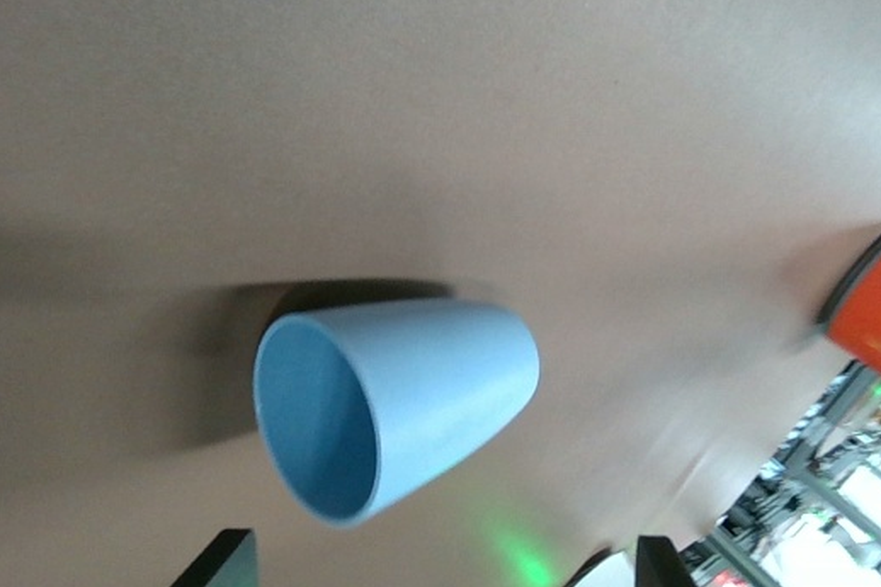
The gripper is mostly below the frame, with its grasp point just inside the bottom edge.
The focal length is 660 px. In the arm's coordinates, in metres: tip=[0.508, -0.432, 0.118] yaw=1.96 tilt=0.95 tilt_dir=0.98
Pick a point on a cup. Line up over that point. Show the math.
Cup: at (393, 404)
Where the gripper would land: (236, 299)
Gap right in the picture ≈ 0.021 m
Gap up in the picture ≈ -0.009 m
Picture right, in the arm's axes = (cos(yaw), sin(yaw)) = (cos(1.96), sin(1.96)) = (-0.379, 0.925)
Picture up, in the arm's axes = (-sin(yaw), cos(yaw)) = (-0.925, -0.379)
Move = gap right × picture right + gap up × picture up = 0.021 × (-0.379, 0.925) + (-0.009) × (-0.925, -0.379) = (0.000, 0.023) m
Target = tip + move = (0.508, -0.432) + (0.000, 0.023) = (0.508, -0.409) m
Length of the move = √(0.000² + 0.023²) = 0.023 m
Lined up before moving (within 0.02 m)? 0.023 ≥ 0.02, so no
